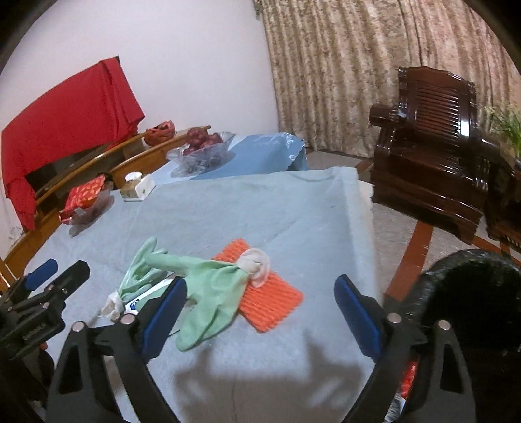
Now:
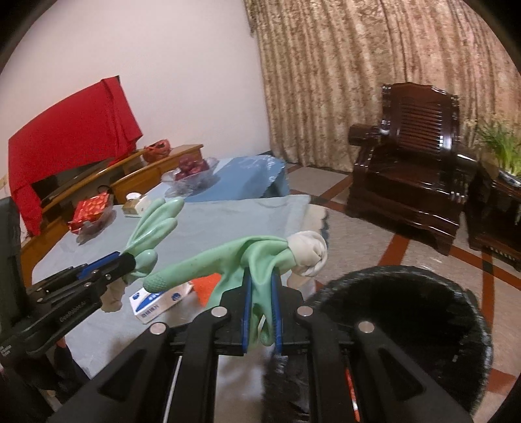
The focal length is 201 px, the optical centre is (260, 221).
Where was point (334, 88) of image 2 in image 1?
[346, 71]
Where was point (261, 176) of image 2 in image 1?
[280, 153]
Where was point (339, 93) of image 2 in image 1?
[352, 76]
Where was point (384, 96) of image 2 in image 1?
[400, 78]
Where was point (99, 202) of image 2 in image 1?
[94, 187]
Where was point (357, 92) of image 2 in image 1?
[371, 75]
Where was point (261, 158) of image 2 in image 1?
[279, 135]
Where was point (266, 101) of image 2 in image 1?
[274, 84]
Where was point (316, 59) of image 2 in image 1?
[327, 41]
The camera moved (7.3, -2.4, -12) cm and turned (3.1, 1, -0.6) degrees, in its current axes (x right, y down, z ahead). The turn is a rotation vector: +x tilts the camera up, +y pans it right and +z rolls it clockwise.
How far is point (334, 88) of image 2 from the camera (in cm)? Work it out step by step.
Same point in image 1: (346, 71)
Lens distortion: too large to triangulate
Depth ~ 163.3 cm
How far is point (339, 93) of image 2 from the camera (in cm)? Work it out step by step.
Same point in image 1: (352, 76)
Lens distortion: too large to triangulate
Depth ~ 162.6 cm
